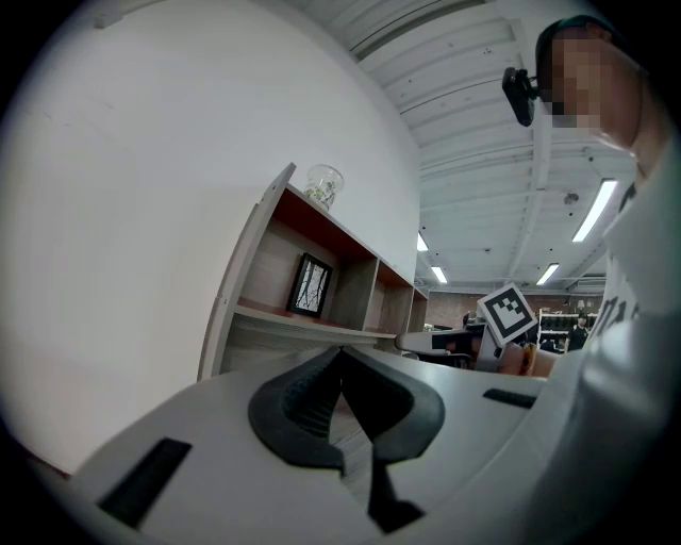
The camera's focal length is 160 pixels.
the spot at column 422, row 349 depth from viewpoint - 189 mm
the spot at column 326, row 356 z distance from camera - 96 mm
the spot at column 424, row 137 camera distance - 1336 mm
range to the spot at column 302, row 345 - 415 mm
